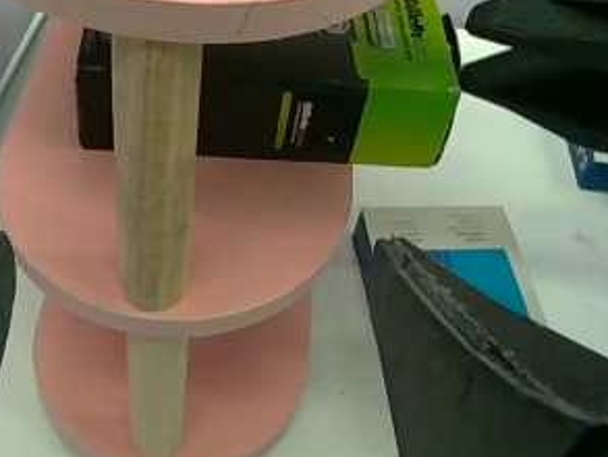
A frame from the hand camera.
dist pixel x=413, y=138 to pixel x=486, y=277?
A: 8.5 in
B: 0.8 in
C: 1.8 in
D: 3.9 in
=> A
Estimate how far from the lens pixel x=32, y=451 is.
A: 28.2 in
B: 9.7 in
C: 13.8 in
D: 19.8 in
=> D
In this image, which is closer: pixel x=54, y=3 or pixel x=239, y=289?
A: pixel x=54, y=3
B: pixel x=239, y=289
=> A
